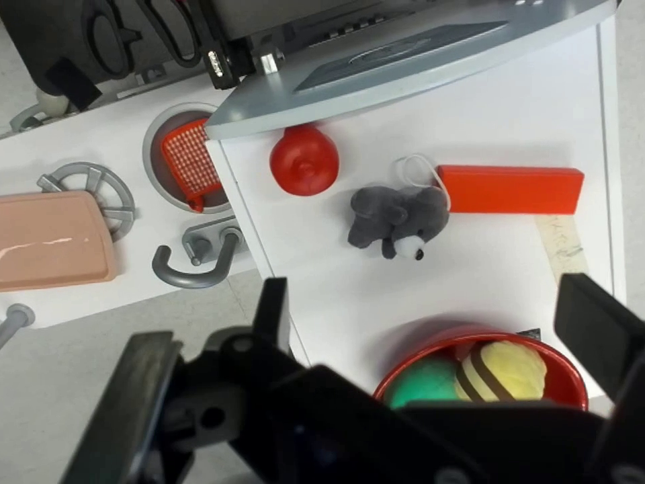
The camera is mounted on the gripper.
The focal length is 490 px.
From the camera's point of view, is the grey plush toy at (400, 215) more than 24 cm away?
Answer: yes
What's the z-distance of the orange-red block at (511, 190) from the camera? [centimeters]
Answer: approximately 31.7 cm
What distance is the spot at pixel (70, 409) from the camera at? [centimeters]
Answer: approximately 149.2 cm
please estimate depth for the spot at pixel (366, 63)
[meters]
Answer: approximately 0.317 m
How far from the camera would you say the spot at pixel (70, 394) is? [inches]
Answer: approximately 57.7 in
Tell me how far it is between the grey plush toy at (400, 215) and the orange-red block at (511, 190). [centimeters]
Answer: approximately 8.0 cm
